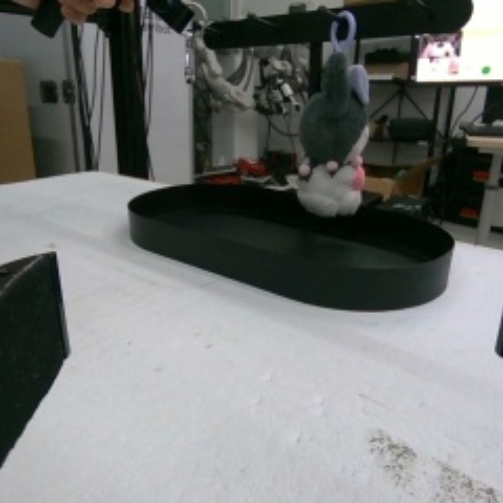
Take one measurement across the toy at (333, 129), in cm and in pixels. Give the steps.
Physical size ≈ 13.3 cm
Opposite edges: (330, 216), (337, 45)
Size in the image = √((337 − 330)² + (216 − 45)²) = 171 px
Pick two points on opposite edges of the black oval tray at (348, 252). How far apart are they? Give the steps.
Physical size ≈ 25.6 cm
Opposite edges: (128, 216), (448, 274)
Size in the image = √((448 − 128)² + (274 − 216)²) = 325 px
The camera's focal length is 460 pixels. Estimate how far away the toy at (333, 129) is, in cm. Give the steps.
Distance = focal length × physical size ÷ size in the image = 460 × 13.3 ÷ 171 = 35.8 cm
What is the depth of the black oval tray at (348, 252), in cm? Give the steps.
Distance = focal length × physical size ÷ size in the image = 460 × 25.6 ÷ 325 = 36.2 cm
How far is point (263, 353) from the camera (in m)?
0.24
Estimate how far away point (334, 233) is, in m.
0.43
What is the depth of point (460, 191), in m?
2.48
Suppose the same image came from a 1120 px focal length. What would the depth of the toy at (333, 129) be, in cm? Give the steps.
Distance = focal length × physical size ÷ size in the image = 1120 × 13.3 ÷ 171 = 87.1 cm
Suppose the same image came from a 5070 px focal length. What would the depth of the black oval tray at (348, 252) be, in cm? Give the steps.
Distance = focal length × physical size ÷ size in the image = 5070 × 25.6 ÷ 325 = 399.4 cm
